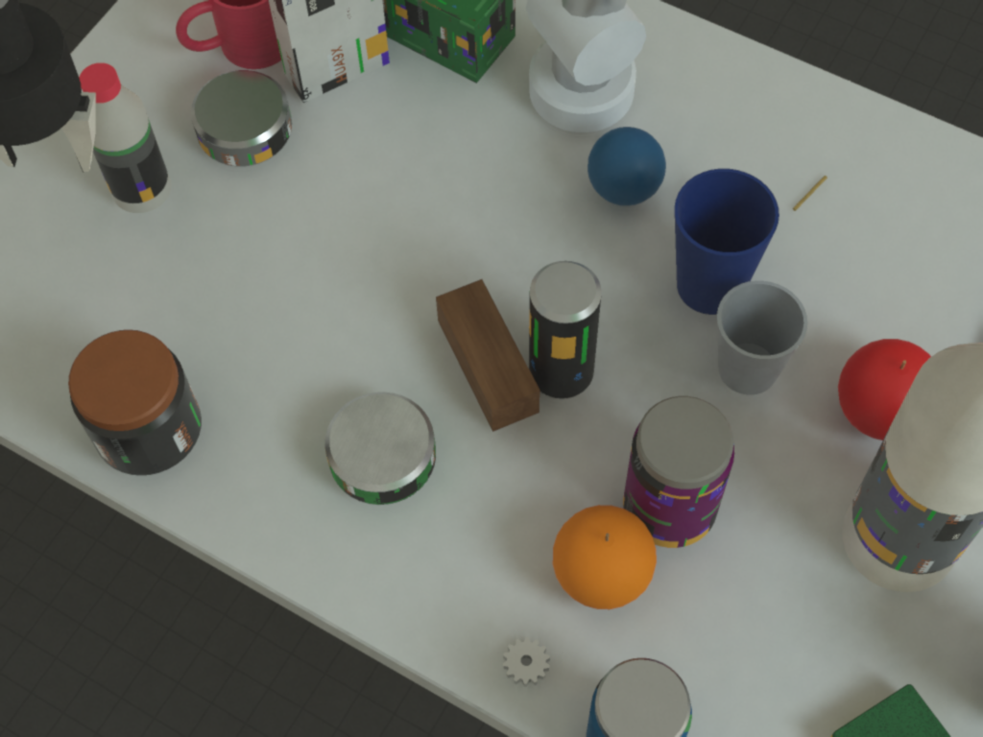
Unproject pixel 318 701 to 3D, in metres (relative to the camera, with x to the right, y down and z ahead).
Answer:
(-0.208, 0.401, 1.808)

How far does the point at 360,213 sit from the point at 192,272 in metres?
0.152

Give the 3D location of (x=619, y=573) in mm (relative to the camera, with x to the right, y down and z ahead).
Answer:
(92, 147, 1079)

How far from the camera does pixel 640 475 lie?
42.06 inches

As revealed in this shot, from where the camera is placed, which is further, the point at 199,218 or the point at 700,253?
the point at 199,218

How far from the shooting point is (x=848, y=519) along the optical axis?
44.81 inches

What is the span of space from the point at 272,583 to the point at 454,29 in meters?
0.508

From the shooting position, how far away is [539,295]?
1.105 metres

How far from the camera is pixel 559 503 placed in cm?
117.4

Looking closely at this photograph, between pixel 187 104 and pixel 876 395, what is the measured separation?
0.660 metres

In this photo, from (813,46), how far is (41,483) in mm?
1275

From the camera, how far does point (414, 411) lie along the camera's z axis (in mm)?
1174

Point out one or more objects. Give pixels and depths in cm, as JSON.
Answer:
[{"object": "bottle", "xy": [125, 143], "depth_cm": 121.9}, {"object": "ball", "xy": [626, 166], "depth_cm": 124.6}]

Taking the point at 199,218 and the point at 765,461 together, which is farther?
the point at 199,218

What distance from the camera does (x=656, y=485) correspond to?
1.062 metres

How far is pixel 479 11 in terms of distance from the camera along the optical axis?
51.33 inches

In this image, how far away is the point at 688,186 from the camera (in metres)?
1.176

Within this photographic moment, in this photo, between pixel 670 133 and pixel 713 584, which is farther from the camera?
pixel 670 133
